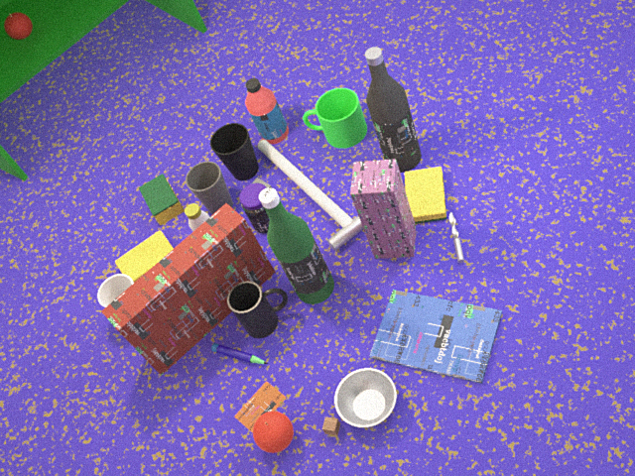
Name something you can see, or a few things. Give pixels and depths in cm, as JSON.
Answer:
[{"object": "mug", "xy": [337, 109], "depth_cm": 185.1}, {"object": "box", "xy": [189, 289], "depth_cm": 154.4}]

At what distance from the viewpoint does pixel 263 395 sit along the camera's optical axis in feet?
5.079

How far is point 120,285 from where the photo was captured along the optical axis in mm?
1692

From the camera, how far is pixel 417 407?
4.791 feet

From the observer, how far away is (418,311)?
1.550 m

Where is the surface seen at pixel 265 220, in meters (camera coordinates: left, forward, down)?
(0.104, 1.711, -0.035)

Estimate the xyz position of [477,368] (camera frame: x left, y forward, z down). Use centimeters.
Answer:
(-27.3, 146.1, 22.2)

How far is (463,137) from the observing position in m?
1.757

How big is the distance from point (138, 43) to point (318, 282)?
0.971m

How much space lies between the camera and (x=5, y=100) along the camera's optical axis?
221.4cm

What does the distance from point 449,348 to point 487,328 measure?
2.93 inches

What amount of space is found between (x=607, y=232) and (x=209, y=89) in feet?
3.214

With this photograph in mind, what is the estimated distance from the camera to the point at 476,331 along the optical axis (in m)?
1.499

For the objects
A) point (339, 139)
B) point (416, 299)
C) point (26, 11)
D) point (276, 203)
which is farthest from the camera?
point (26, 11)

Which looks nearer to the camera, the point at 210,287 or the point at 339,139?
the point at 210,287

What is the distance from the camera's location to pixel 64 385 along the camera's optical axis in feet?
5.492

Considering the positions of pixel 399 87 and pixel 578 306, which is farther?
pixel 399 87

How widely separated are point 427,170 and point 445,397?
47.4 cm
